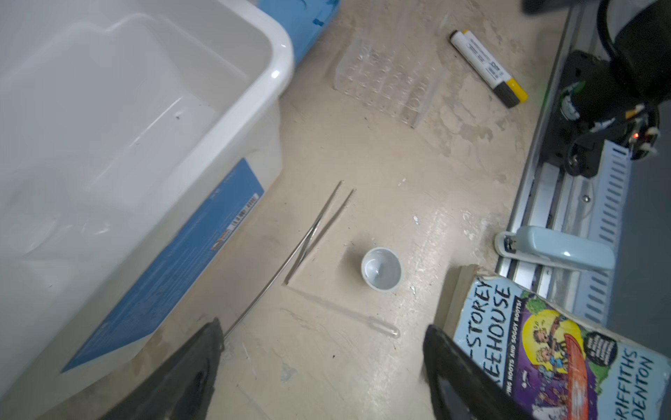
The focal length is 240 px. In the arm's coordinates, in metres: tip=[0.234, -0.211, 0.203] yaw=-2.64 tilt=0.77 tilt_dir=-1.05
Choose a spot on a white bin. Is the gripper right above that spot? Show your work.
White bin: pixel (141, 89)
Spot straight below the gripper: (322, 301)
Gap right in the image: about -0.223 m
Gap up in the image: about 0.235 m
Image right, in the arm's axes = (cos(yaw), sin(yaw)) = (cos(-2.64), sin(-2.64)) = (-0.877, -0.481)
Image up, in the arm's axes = (-sin(yaw), cos(yaw)) = (0.481, -0.877)
Move = gap right * image right + gap up * image up = -0.223 * (-0.877, -0.481) + 0.235 * (0.481, -0.877) = (0.309, -0.099) m
Goal = tip + move = (0.234, -0.211) + (0.309, -0.099) = (0.543, -0.310) m
Length of the move = sqrt(0.309^2 + (-0.099)^2) = 0.324 m
Lined up (within 0.02 m)? 0.324 >= 0.02, so no
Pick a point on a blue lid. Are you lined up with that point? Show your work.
Blue lid: pixel (304, 16)
Spot straight below the gripper: (322, 301)
Gap right in the image: about -0.025 m
Gap up in the image: about 0.400 m
Image right, in the arm's axes = (cos(yaw), sin(yaw)) = (cos(-2.64), sin(-2.64)) = (-0.877, -0.481)
Image up, in the arm's axes = (-sin(yaw), cos(yaw)) = (0.481, -0.877)
Move = gap right * image right + gap up * image up = -0.025 * (-0.877, -0.481) + 0.400 * (0.481, -0.877) = (0.214, -0.339) m
Goal = tip + move = (0.234, -0.211) + (0.214, -0.339) = (0.448, -0.550) m
Length of the move = sqrt(0.214^2 + (-0.339)^2) = 0.401 m
Lined up (within 0.02 m)? 0.401 >= 0.02, so no
